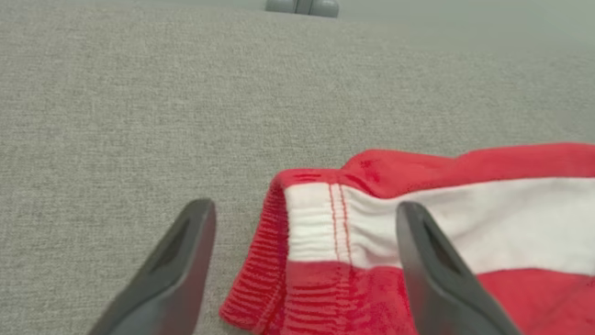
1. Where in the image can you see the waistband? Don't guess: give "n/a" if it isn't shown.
301,316
